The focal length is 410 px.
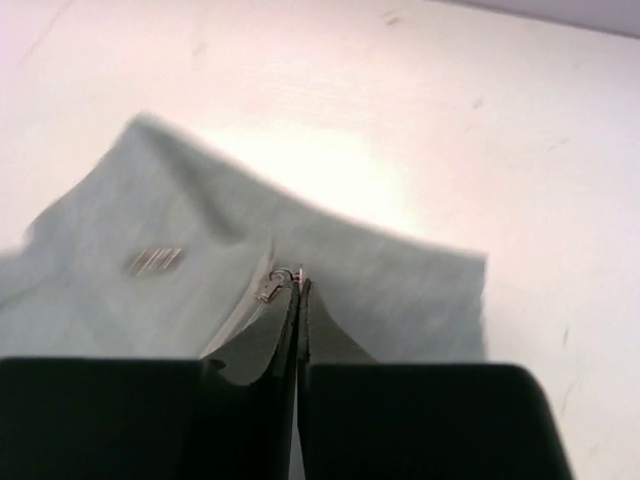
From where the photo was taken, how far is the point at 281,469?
7.7cm

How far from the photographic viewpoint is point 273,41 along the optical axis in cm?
27.3

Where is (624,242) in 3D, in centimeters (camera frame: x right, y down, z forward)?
(20.2, 0.1, 26.5)

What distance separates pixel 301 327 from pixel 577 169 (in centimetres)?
25.3

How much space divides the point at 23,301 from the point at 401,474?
286 mm

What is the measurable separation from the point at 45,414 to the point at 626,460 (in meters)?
0.338

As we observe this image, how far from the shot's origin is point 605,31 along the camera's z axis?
10.80 inches

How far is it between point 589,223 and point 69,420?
0.309 metres

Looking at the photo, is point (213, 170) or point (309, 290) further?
point (213, 170)

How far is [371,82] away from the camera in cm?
27.1

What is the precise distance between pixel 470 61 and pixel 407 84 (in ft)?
0.152

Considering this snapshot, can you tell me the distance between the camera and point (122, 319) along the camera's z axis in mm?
237

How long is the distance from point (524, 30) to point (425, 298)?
0.197 m

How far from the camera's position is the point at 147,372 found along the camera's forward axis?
3.3cm

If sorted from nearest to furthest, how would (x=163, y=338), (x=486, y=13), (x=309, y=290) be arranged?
(x=309, y=290), (x=163, y=338), (x=486, y=13)

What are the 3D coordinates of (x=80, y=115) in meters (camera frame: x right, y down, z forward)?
(-0.159, -0.083, 0.266)

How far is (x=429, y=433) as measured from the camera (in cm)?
3.0

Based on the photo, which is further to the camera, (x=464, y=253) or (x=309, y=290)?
(x=464, y=253)

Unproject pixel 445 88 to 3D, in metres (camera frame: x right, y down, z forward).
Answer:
(0.084, -0.102, 0.271)

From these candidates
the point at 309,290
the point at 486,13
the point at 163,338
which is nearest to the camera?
the point at 309,290

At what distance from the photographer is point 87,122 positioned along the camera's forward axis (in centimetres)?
26.5

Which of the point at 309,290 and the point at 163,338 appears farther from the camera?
the point at 163,338

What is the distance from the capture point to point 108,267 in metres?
0.247
